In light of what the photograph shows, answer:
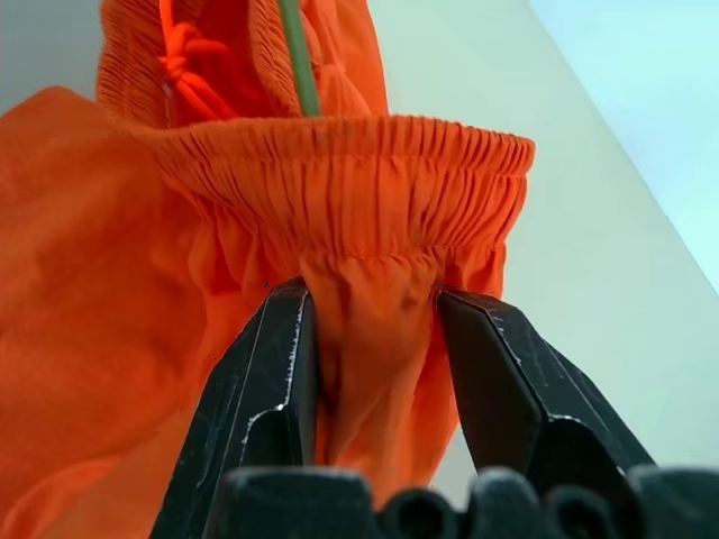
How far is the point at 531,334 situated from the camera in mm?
72

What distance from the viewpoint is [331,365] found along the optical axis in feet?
0.289

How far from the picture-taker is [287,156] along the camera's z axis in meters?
0.079

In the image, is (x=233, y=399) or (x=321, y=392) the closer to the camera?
(x=233, y=399)

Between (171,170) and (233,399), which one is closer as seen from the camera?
(233,399)

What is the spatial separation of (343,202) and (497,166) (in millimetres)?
32

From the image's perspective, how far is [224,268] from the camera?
119mm

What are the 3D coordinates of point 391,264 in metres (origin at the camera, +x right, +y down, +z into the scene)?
(0.007, -0.001, 0.085)

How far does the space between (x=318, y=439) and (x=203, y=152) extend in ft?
0.207

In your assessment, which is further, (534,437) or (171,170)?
(171,170)

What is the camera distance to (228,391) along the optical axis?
0.203 feet

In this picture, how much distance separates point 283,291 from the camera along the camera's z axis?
0.079 m

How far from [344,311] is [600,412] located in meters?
0.044

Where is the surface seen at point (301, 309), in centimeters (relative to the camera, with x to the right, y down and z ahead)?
(-0.9, 0.7, 7.4)

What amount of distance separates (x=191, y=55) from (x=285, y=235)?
0.073 meters

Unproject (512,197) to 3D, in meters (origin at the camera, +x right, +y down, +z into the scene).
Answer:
(0.033, -0.015, 0.091)

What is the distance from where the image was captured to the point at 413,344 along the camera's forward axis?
0.291 ft

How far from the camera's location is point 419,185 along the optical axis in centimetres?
8.1

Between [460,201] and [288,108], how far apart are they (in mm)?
48

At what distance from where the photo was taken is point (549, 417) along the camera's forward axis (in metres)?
0.059

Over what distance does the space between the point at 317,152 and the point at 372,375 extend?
0.145 feet
